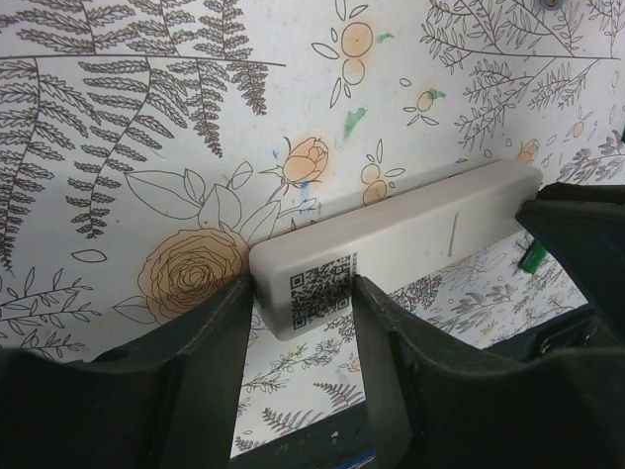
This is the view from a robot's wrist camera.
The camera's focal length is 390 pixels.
Determine whether the surface at (x=445, y=156) is located at a distance greater than 41 cm from the camera. Write 1 for yes and 0 for no. -> 0
Tell me the distance between the surface at (x=83, y=260) and the surface at (x=116, y=146). -> approx. 3.6 cm
Please report the distance between the lens and the surface at (x=116, y=146). -> approx. 10.6 cm
For my depth test, please say which of the surface at (x=83, y=260) and the surface at (x=437, y=199) is the farther object. -> the surface at (x=437, y=199)
I'd like the distance from the camera to the surface at (x=229, y=306). -> approx. 10.9 cm
Depth estimate for the surface at (x=269, y=46), please. -> approx. 11.6 cm
Estimate depth: the surface at (x=283, y=33). -> approx. 11.6 cm
